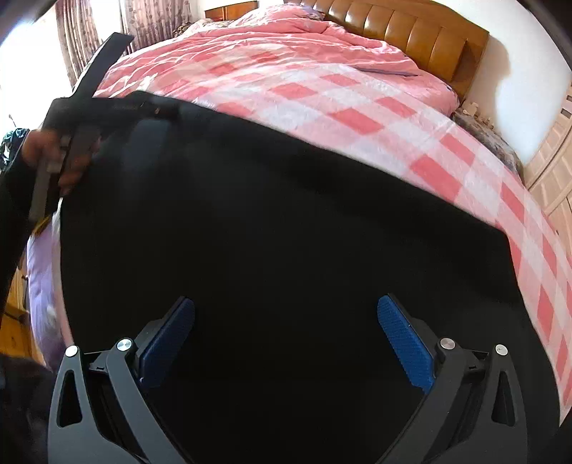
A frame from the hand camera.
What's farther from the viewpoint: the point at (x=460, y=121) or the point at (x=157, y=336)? The point at (x=460, y=121).
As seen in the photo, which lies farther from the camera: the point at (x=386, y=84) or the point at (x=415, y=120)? The point at (x=386, y=84).
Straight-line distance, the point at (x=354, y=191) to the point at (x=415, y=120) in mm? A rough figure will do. 220 millimetres.
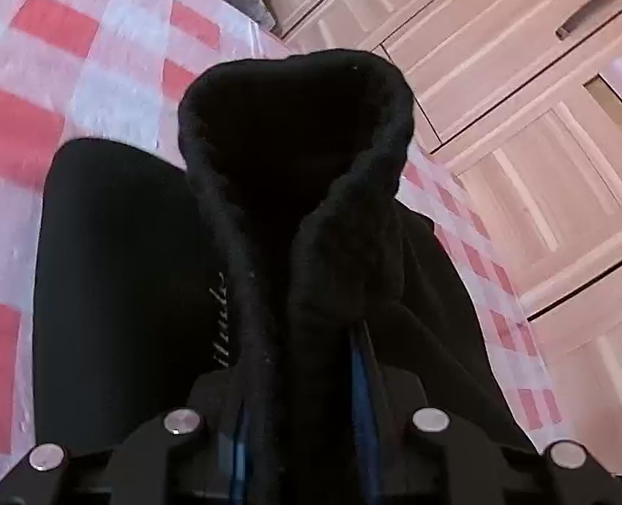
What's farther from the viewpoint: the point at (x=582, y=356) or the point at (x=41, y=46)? The point at (x=582, y=356).
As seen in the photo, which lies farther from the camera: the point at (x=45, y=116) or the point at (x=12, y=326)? The point at (x=45, y=116).
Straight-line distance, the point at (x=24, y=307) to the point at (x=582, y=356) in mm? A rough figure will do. 718 millimetres.
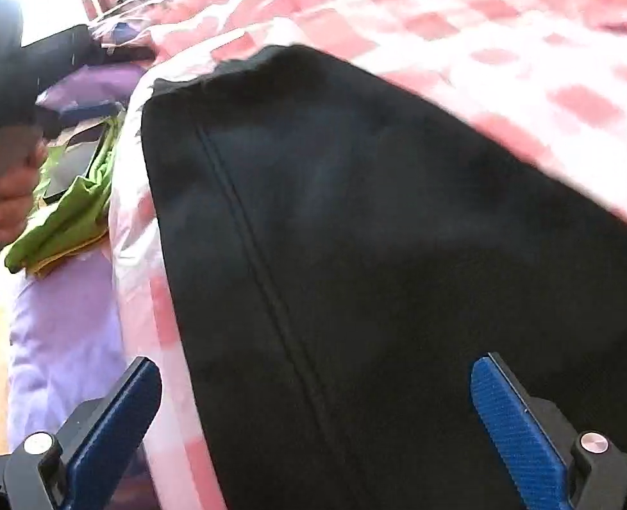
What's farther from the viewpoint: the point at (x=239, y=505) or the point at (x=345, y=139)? The point at (x=345, y=139).
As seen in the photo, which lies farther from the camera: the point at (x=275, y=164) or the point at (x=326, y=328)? The point at (x=275, y=164).
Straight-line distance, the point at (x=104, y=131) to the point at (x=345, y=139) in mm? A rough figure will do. 460 millimetres.
